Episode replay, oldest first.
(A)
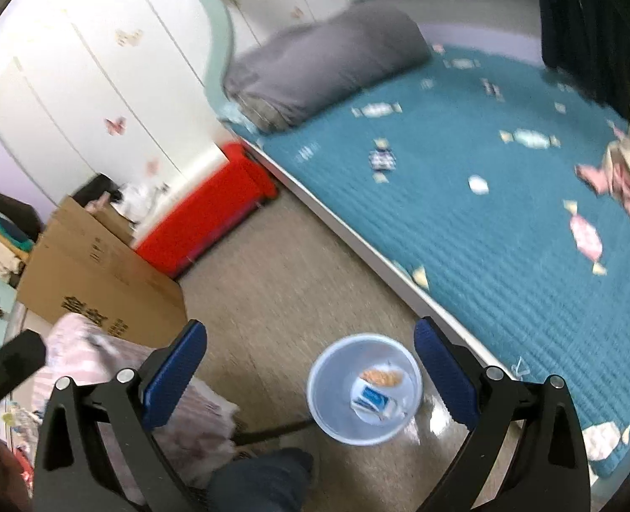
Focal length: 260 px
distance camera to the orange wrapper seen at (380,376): 67.1 cm
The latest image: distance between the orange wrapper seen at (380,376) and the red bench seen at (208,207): 105.6 cm
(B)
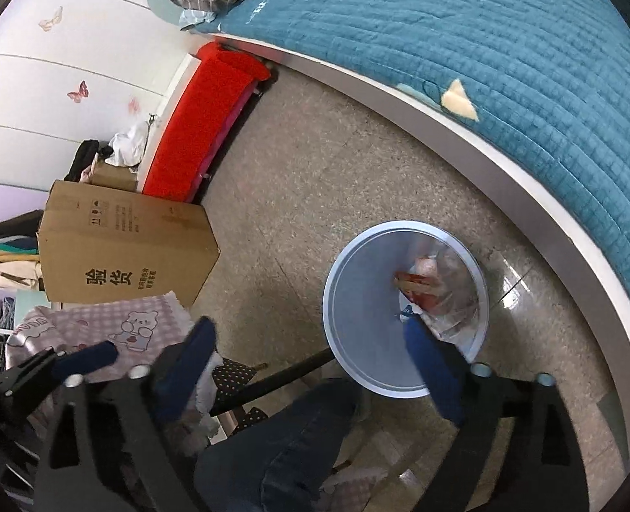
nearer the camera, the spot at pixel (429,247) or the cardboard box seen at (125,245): the spot at pixel (429,247)
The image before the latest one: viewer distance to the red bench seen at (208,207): 118.9 cm
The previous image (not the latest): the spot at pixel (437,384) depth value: 8.6 cm
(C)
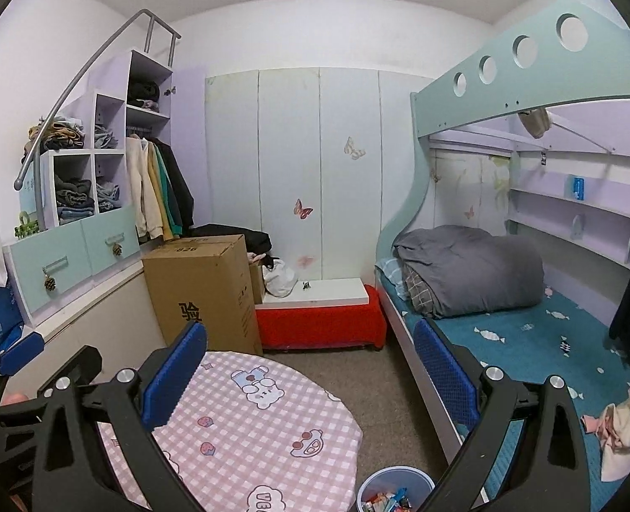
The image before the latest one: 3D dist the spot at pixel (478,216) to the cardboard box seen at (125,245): 112.9 cm
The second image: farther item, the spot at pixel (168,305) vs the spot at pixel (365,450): the spot at pixel (365,450)
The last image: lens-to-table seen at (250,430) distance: 37.4 cm
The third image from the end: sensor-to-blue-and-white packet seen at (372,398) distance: 65.3 cm
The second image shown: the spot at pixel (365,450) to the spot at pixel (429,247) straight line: 60.1 cm
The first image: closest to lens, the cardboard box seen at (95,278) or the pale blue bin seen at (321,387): the pale blue bin
